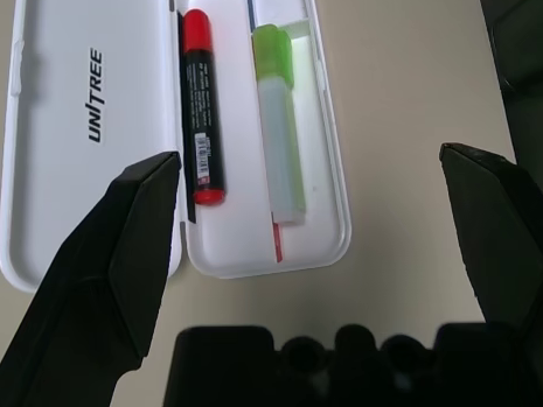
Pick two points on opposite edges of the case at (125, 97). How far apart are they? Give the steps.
Physical size ≈ 16.2 cm
Endpoints: (7, 106), (328, 84)
Size in the image = √((328 − 7)² + (106 − 84)²) = 322 px
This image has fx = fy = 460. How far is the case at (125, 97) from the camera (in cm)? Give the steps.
Distance from the camera = focal length × physical size / size in the image = 460 × 16.2 / 322 = 23.1 cm
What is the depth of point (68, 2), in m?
0.247
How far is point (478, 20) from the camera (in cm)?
25.1
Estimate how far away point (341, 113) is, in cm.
25.8
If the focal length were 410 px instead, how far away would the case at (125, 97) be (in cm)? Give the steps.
Distance from the camera = focal length × physical size / size in the image = 410 × 16.2 / 322 = 20.6 cm
